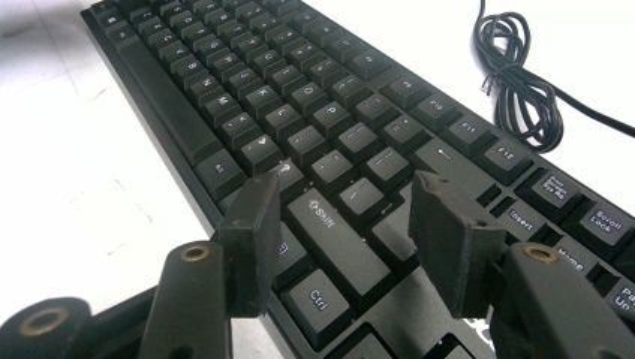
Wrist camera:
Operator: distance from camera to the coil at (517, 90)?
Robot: Around 175 mm.
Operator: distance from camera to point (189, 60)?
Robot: Around 191 mm.
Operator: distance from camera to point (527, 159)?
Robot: Around 136 mm.
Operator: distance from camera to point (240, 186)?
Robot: Around 141 mm.
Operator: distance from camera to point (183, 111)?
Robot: Around 168 mm.
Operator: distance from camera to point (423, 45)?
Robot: Around 221 mm.
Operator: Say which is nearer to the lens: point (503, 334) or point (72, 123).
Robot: It looks like point (503, 334) is nearer.
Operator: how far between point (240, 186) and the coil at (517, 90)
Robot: Looks like 154 mm.
